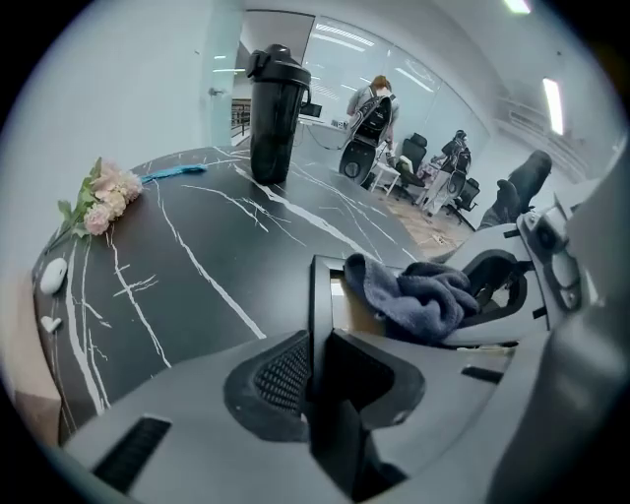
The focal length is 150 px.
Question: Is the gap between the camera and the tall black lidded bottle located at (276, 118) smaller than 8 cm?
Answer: No.

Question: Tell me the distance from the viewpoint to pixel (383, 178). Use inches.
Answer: 86.3 in.

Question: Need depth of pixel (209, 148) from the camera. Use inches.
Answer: 13.2 in.

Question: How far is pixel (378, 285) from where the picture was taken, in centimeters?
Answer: 11.0 cm.

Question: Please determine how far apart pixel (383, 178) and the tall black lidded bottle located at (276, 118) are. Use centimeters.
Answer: 255.6 cm.

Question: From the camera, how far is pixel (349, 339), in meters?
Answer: 0.091 m.

